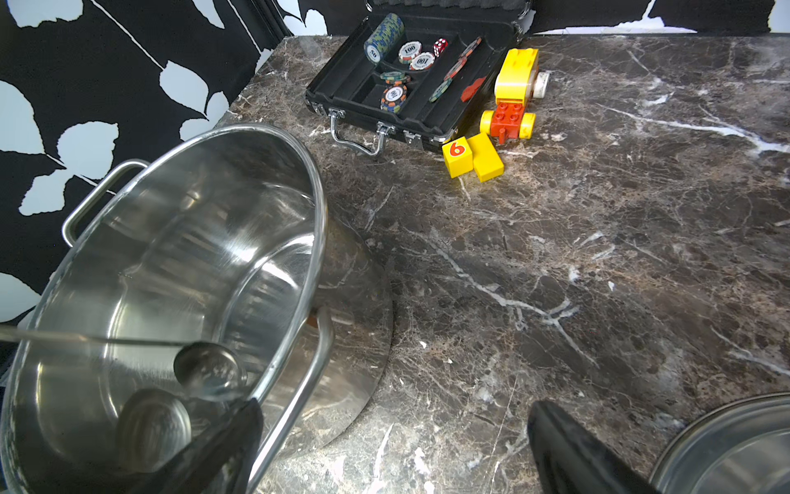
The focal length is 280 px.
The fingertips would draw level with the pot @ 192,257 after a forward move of 209 millimetres.
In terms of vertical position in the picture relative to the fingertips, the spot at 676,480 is further down.
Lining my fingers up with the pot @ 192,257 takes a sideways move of 223 millimetres left.
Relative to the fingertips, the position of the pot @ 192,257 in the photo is higher.
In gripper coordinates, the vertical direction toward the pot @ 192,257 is down.
